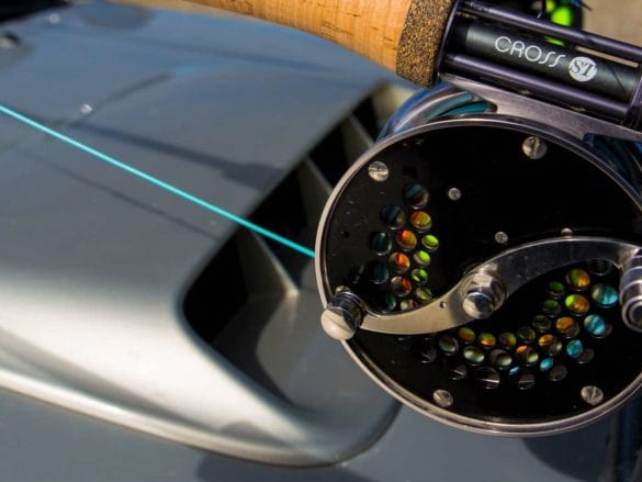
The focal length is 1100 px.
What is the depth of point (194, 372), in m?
0.420
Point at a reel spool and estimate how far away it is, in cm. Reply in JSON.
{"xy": [498, 268], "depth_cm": 32.0}
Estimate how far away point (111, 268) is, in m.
0.456
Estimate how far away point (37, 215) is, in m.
0.489
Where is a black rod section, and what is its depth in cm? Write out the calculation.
Position in the image: (533, 85)
Edges: (447, 58), (626, 112)
Size in pixels = √((626 − 447)² + (112 − 58)²) = 187 px
Actual size ≈ 5.2 cm
Depth = focal length × actual size / size in pixels = 1100 × 5.2 / 187 = 30.6 cm
